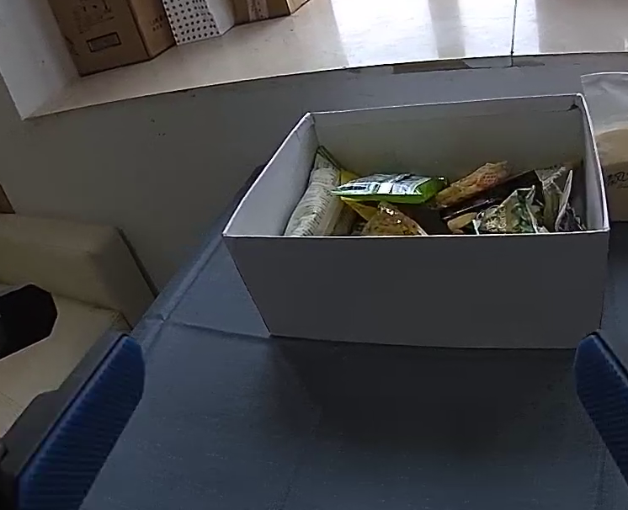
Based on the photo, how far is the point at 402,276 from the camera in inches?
14.50

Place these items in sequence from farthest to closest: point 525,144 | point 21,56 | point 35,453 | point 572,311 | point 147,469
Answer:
point 21,56 → point 525,144 → point 147,469 → point 572,311 → point 35,453

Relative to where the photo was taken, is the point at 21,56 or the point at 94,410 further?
the point at 21,56

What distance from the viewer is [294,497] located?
34.8 cm

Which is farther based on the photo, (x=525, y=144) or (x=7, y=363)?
(x=7, y=363)

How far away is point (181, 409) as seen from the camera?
0.437 metres

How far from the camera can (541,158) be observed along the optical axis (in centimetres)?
47.5

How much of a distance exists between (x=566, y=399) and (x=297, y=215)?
0.289 metres

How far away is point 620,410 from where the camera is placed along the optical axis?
0.279 feet

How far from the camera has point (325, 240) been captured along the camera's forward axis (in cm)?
37.0

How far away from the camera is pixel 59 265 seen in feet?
3.351

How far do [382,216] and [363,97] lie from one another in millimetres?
248

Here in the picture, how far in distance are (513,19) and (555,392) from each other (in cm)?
49.3

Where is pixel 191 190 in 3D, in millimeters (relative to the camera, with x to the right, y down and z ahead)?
(-205, -104, 843)

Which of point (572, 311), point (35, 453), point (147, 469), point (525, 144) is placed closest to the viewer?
point (35, 453)

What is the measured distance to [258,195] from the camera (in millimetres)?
460

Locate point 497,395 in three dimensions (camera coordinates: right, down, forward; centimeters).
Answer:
(13.5, 10.9, 36.2)

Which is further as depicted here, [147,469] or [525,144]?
[525,144]

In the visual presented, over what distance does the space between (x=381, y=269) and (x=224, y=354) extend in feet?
0.617

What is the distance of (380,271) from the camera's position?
37.3 centimetres

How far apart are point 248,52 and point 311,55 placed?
0.143 m

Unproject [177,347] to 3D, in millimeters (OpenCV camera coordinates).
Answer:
(-136, 94, 498)

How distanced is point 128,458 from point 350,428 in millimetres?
196
